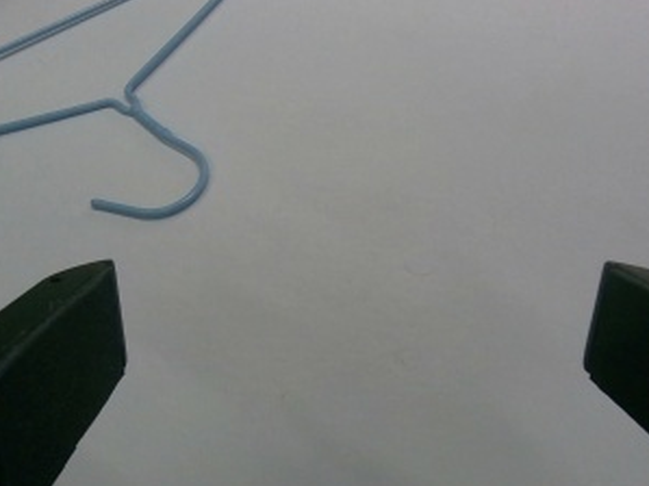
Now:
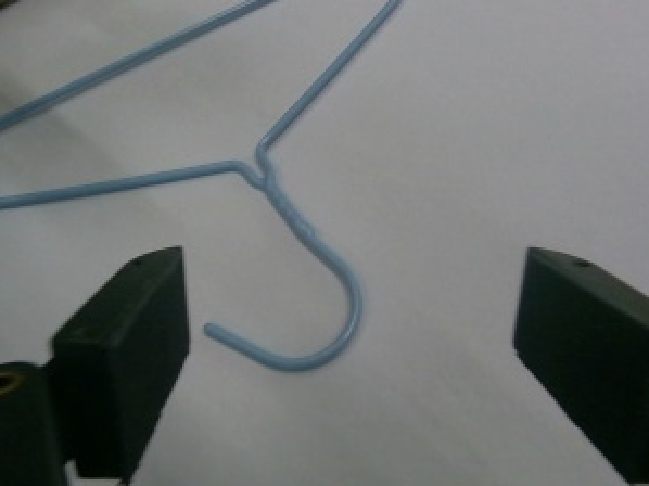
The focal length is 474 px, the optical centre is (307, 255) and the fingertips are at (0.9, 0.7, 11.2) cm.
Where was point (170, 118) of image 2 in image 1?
[54, 78]
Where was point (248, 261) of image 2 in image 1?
[123, 161]
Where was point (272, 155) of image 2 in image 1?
[137, 92]
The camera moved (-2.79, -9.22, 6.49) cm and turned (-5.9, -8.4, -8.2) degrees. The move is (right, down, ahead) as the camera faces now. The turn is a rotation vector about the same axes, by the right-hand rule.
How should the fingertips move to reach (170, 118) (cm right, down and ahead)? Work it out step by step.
In image 1: (54, 78)
Lens distortion: small
With the camera's turn undone = (54, 78) rotated by (5.9, 8.4, 8.2) degrees = (158, 3)
Disparity in y = 3 - 118 = -115 px
Pixels from centre = 3 - 255 = -252 px
Depth = (focal length · move down - pixels from centre · move ahead) / disparity = (474 · (-9.22) - (-252) · 6.49) / (-115) = (-4370.28 - (-1635.48)) / (-115) = -2734.8 / (-115) = 23.8 cm
Right of the camera = (x - centre x) · depth / focal length = (170 - 307) · 23.8 / 474 = -6.9 cm
Down from the camera = (y - centre y) · depth / focal length = (118 - 255) · 23.8 / 474 = -6.9 cm
From the fingertips = (right, down, depth) - fingertips = (-6.9, -6.9, 23.8) - (0.9, 0.7, 11.2) = (-7.8, -7.6, 12.6) cm
Would closing now pinch that exact spot? no
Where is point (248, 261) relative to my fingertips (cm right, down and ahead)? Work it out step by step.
In image 1: (123, 161)
Lens distortion: small
With the camera's turn undone = (123, 161) rotated by (5.9, 8.4, 8.2) degrees = (213, 94)
Disparity in y = 94 - 261 = -167 px
Pixels from centre = 94 - 255 = -161 px
Depth = (focal length · move down - pixels from centre · move ahead) / disparity = (474 · (-9.22) - (-161) · 6.49) / (-167) = (-4370.28 - (-1044.89)) / (-167) = -3325.39 / (-167) = 19.9 cm
Right of the camera = (x - centre x) · depth / focal length = (248 - 307) · 19.9 / 474 = -2.5 cm
Down from the camera = (y - centre y) · depth / focal length = (261 - 255) · 19.9 / 474 = 0.3 cm
From the fingertips = (right, down, depth) - fingertips = (-2.5, 0.3, 19.9) - (0.9, 0.7, 11.2) = (-3.4, -0.4, 8.7) cm
Would closing now pinch that exact spot? no
